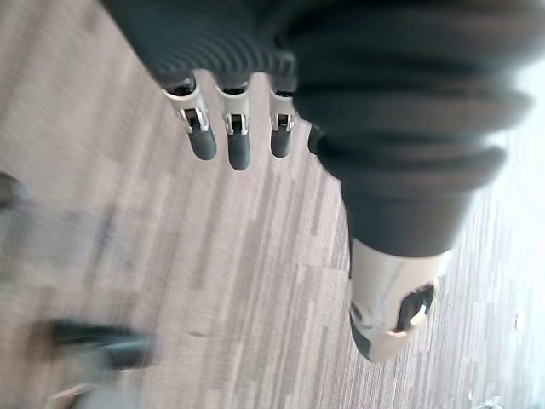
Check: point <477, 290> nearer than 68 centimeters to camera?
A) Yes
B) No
B
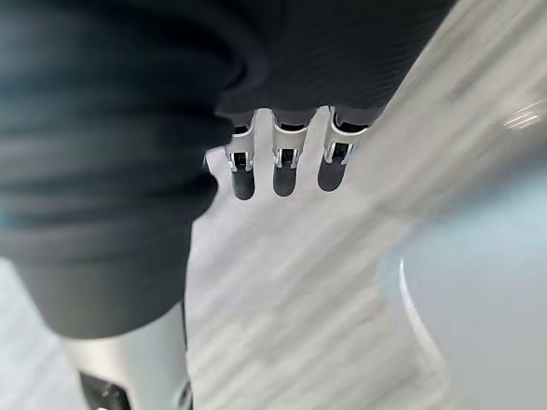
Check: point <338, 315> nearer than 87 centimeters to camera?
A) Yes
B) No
A
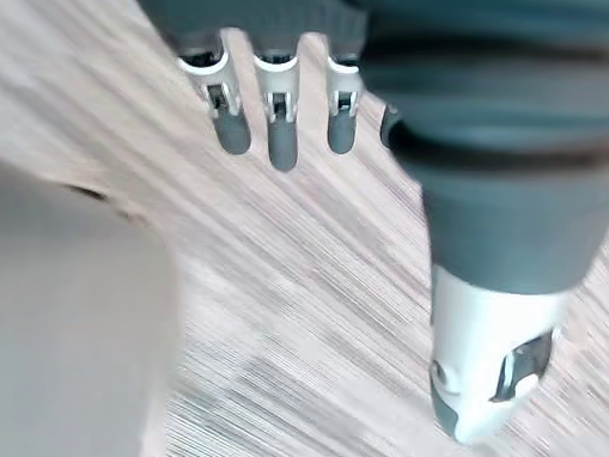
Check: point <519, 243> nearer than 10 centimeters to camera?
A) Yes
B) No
A
